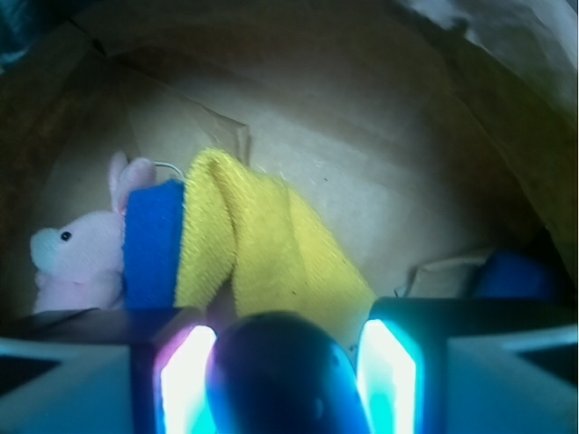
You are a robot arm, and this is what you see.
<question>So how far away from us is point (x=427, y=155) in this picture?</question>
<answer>13.9 cm.</answer>
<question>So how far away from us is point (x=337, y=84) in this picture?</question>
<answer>14.1 cm.</answer>
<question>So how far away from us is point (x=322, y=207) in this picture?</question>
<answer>14.6 cm.</answer>
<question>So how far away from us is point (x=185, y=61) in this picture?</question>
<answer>14.8 cm.</answer>
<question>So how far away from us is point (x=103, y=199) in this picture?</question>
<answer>15.0 cm.</answer>
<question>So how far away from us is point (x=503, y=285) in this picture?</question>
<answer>12.2 cm.</answer>
